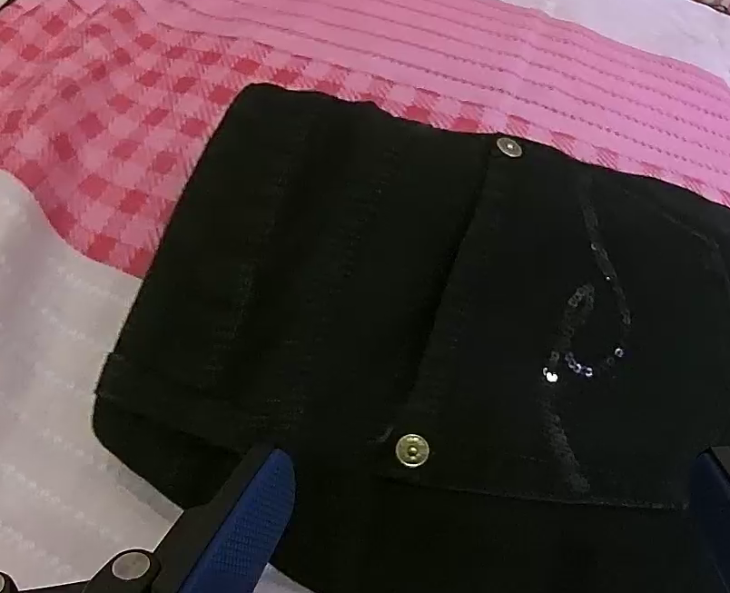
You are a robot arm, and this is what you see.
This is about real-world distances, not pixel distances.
The estimated distance from the point at (600, 314) to the point at (337, 229) is 9.5 centimetres.
The estimated distance from the point at (644, 521) to the point at (551, 210) is 11.4 centimetres.
The estimated distance from the point at (416, 428) to the point at (96, 448) is 11.8 centimetres.
Judging by eye, the point at (600, 314) is 18.2 centimetres from the camera.
Taking the point at (416, 428) as the reference, the point at (725, 53) is farther away by 19.4 centimetres.
Relative to the camera, the point at (644, 521) sits at a depth of 15.9 centimetres.
The z-distance from the camera to the point at (551, 210) is 18.9 centimetres.
In this image, the depth of the point at (337, 229) is roughly 18.4 centimetres.
